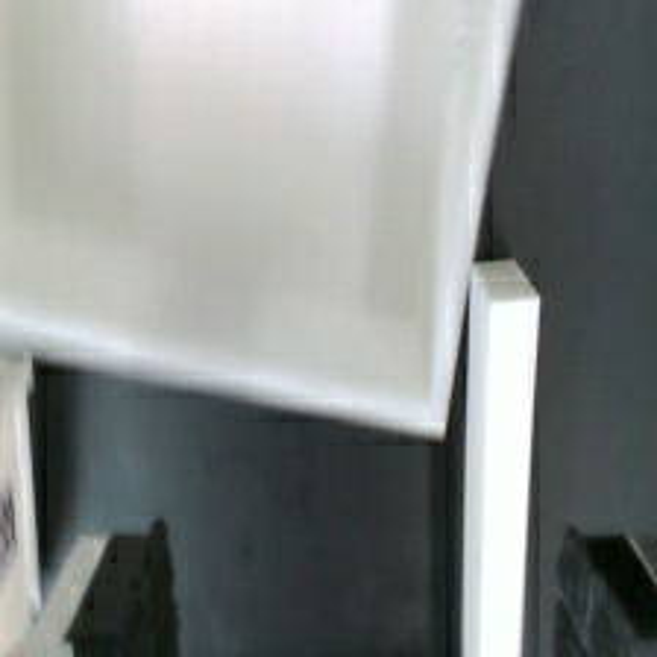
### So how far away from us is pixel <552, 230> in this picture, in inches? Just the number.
8.8

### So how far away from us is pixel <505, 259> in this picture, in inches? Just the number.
8.9

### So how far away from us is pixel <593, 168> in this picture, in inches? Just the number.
8.6

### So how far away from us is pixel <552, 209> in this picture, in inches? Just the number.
8.7

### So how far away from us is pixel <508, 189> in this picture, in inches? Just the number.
8.6

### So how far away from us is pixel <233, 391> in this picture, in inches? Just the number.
9.5

